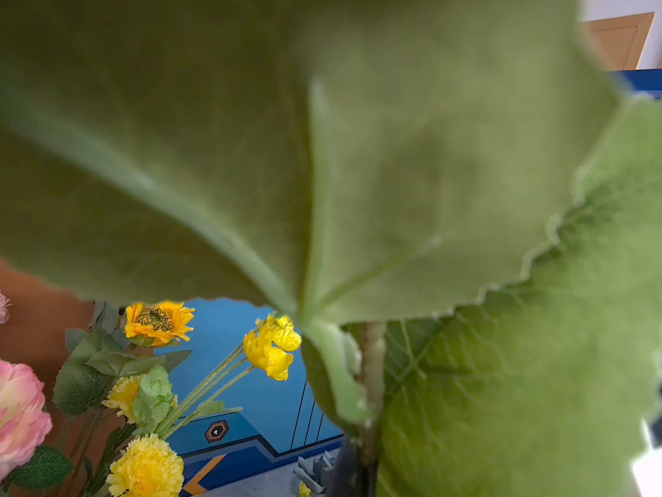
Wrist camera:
The difference in camera distance, point (128, 372) minus point (29, 441), is 20.9 cm.
From the viewpoint of this photo, point (119, 329) is 46.5 cm away.
The range from the camera to point (4, 310) is 43.5 cm.
Taking depth into account, point (4, 310) and point (119, 329) are 10.8 cm apart.
